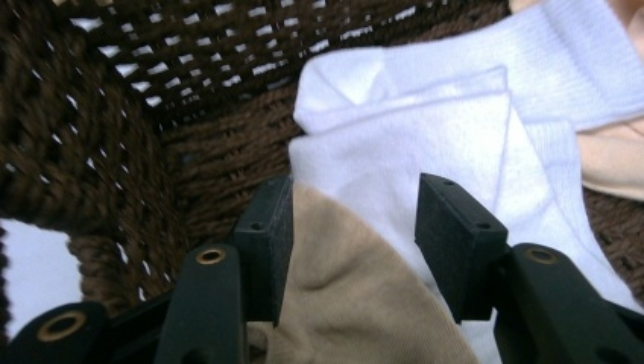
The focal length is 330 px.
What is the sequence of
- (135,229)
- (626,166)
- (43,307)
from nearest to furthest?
1. (135,229)
2. (626,166)
3. (43,307)

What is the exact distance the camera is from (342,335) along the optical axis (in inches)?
4.33

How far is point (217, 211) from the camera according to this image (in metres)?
0.155

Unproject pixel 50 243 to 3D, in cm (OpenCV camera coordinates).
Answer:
(-13.4, 3.0, 16.1)

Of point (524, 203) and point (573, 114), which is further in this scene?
point (573, 114)

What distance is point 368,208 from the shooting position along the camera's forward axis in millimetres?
121

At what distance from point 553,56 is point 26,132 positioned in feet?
0.644

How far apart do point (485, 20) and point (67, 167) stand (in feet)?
0.657

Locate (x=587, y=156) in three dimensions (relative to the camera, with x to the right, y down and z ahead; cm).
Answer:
(10.6, -1.0, 13.1)

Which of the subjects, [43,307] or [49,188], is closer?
[49,188]

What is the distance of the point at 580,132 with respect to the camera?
0.464 ft

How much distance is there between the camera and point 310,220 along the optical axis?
0.117 m

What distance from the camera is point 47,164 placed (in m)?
0.078

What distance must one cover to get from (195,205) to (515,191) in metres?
0.137

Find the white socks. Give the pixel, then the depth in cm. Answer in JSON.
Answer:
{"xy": [424, 143], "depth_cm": 12.1}

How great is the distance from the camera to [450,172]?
0.373 feet

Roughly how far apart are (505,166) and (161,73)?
15.2 centimetres

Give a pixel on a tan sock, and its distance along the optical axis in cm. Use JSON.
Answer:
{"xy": [357, 302], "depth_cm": 10.9}

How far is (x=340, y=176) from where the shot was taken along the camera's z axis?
12.6 centimetres
